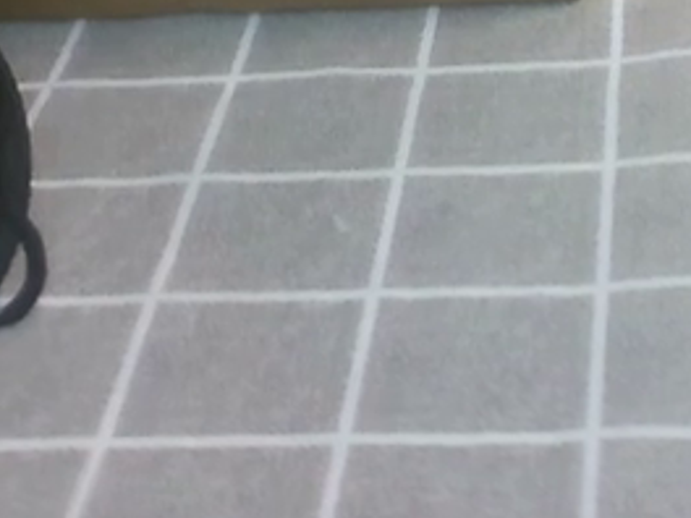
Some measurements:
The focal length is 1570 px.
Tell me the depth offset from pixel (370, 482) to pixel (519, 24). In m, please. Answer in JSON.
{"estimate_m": 0.098}
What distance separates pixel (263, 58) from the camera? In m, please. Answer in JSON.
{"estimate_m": 0.401}
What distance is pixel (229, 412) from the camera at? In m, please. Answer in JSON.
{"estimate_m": 0.315}
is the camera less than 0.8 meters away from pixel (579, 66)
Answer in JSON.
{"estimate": true}
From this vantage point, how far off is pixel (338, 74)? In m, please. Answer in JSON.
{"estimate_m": 0.391}
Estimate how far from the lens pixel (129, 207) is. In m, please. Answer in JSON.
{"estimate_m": 0.366}
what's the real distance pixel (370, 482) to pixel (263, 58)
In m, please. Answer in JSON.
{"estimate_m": 0.142}
